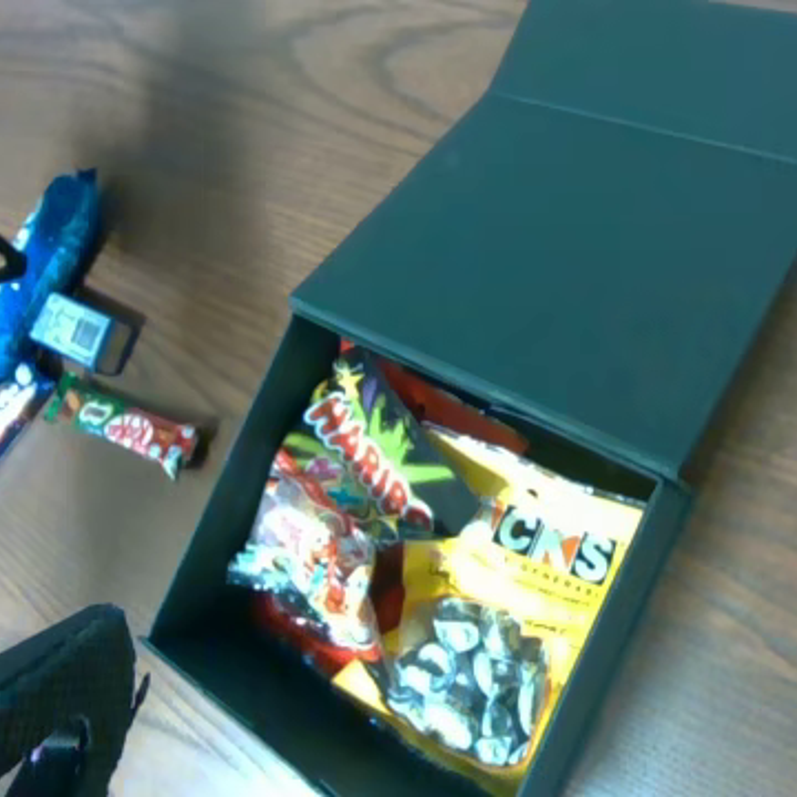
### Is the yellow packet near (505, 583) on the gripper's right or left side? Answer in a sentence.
With respect to the fingers, the yellow packet near (505, 583) is located on the right.

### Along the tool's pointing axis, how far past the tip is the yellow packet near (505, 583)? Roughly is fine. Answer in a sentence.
Looking down the gripper's axis, the fingertips are behind the yellow packet near (505, 583) by 18 cm.

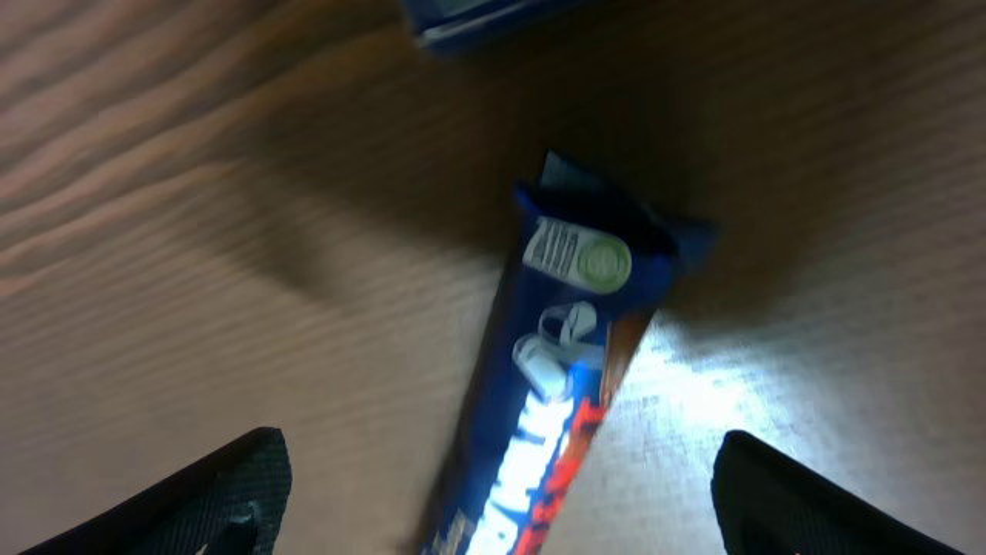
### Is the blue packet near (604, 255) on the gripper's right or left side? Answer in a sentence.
With respect to the fingers, the blue packet near (604, 255) is located on the right.

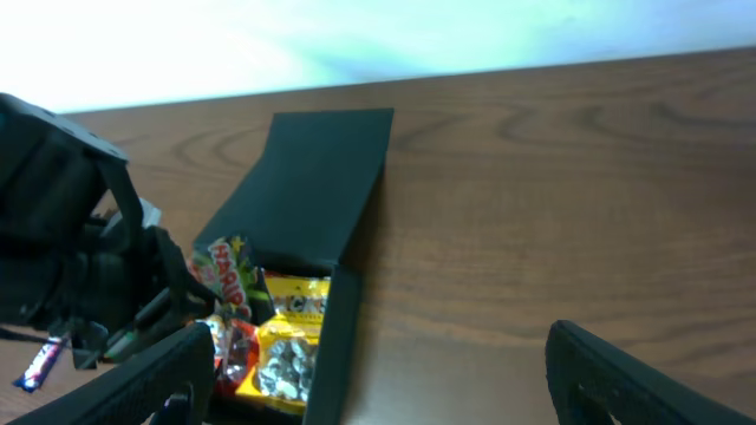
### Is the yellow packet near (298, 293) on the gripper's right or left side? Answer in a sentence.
With respect to the fingers, the yellow packet near (298, 293) is located on the left.

